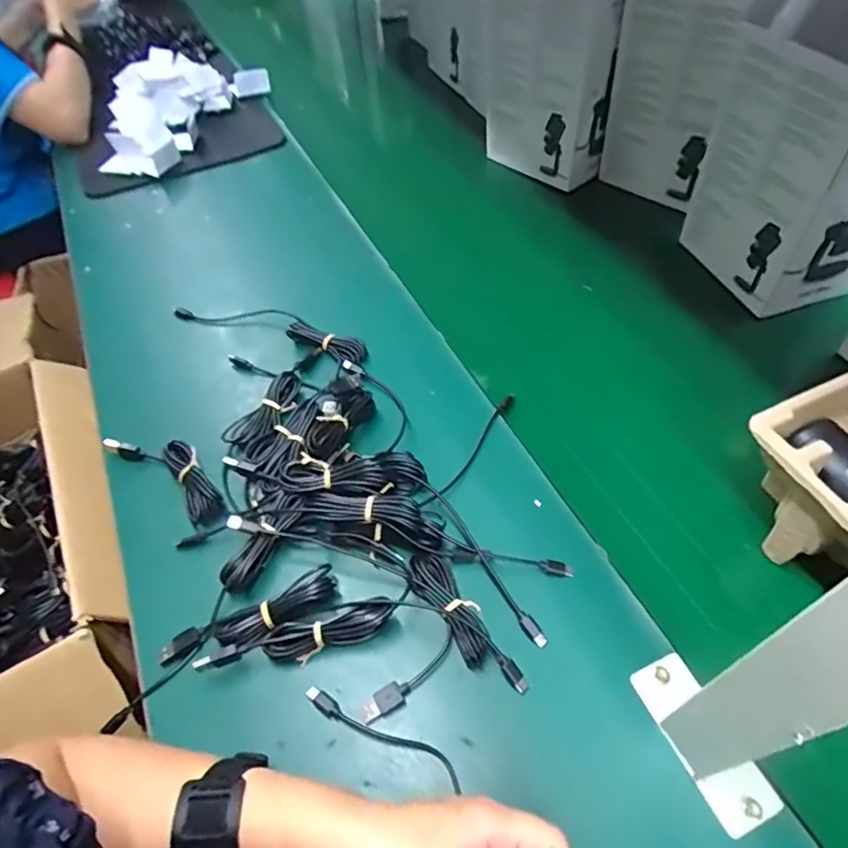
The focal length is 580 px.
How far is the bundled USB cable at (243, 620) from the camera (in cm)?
42.9
